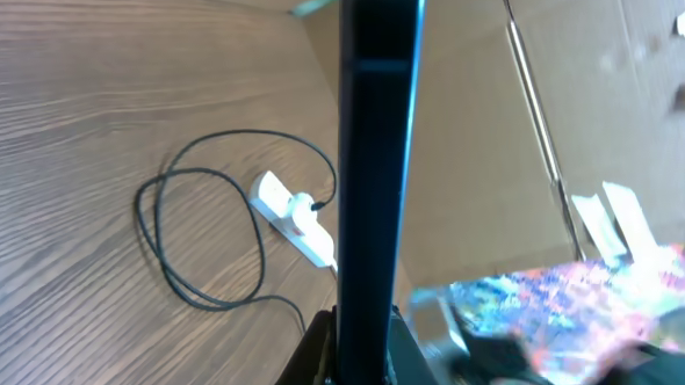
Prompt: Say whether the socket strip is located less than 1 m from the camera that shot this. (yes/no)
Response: Yes.

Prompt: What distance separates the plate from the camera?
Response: Not in this picture.

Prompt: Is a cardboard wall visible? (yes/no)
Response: Yes.

